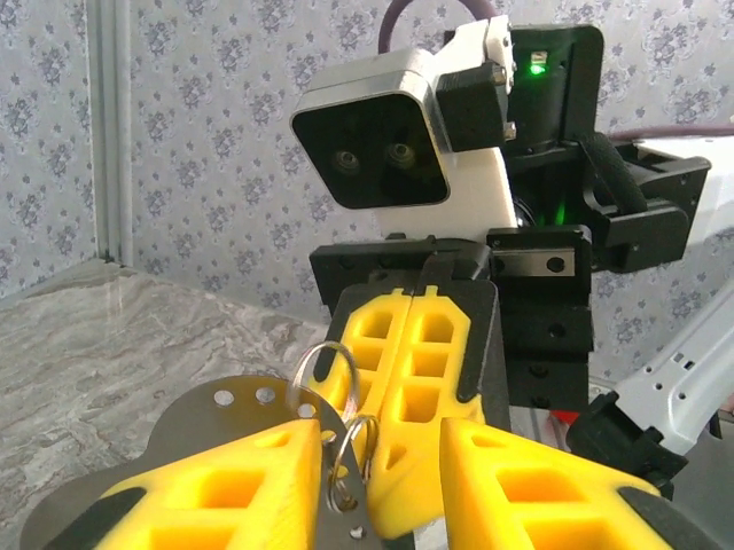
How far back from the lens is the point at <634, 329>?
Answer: ~70.0cm
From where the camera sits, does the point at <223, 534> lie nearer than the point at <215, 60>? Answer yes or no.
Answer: yes
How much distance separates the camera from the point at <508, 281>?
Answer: ~16.1cm
